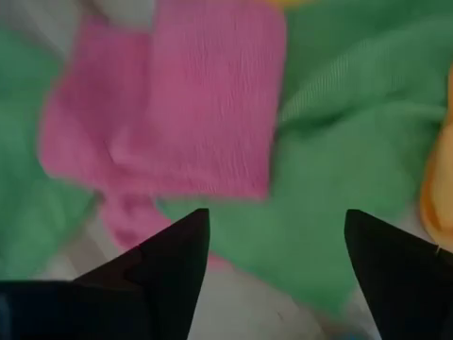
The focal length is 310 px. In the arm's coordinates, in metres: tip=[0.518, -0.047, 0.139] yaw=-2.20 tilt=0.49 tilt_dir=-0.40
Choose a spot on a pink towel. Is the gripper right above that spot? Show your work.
Pink towel: pixel (192, 104)
Spot straight below the gripper: (289, 219)
Gap right in the picture ≈ -0.065 m
Gap up in the picture ≈ 0.080 m
Picture right, in the arm's axes = (cos(yaw), sin(yaw)) = (cos(-2.20), sin(-2.20)) = (-0.589, -0.808)
Picture up, in the arm's axes = (-sin(yaw), cos(yaw)) = (0.808, -0.589)
Move = gap right × picture right + gap up × picture up = -0.065 × (-0.589, -0.808) + 0.080 × (0.808, -0.589) = (0.103, 0.005) m
Goal = tip + move = (0.518, -0.047) + (0.103, 0.005) = (0.621, -0.042) m
Distance to move = √(0.103² + 0.005²) = 0.103 m
Lined up (within 0.02 m)? 0.103 ≥ 0.02, so no
